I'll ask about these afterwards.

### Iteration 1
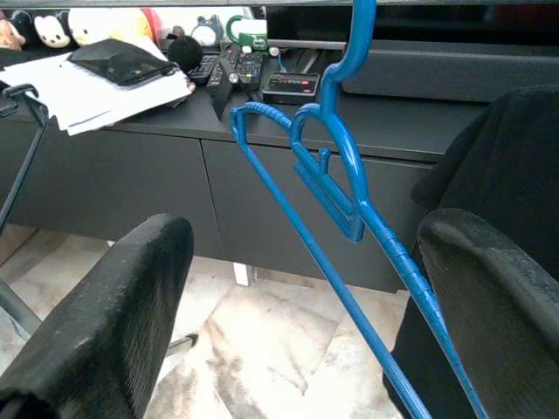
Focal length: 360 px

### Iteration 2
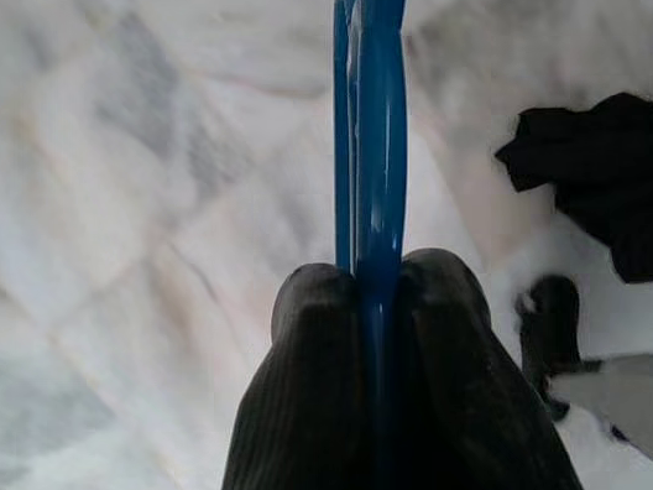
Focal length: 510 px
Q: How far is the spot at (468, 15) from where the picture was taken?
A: 66.7 cm
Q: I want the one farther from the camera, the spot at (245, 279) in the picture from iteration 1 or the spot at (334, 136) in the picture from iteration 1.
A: The spot at (245, 279) in the picture from iteration 1
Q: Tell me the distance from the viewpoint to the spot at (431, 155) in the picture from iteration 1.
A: 50.6 cm
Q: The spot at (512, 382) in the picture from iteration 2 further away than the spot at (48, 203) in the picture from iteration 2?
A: No
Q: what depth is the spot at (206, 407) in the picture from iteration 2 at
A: 65.3 cm
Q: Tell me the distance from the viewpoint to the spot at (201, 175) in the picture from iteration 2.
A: 65.8 cm
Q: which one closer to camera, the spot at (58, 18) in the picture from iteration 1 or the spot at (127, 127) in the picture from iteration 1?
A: The spot at (127, 127) in the picture from iteration 1
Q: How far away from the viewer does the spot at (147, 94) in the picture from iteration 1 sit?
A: 61.0 cm
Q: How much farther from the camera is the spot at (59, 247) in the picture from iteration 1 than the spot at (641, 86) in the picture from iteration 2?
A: 47.7 cm
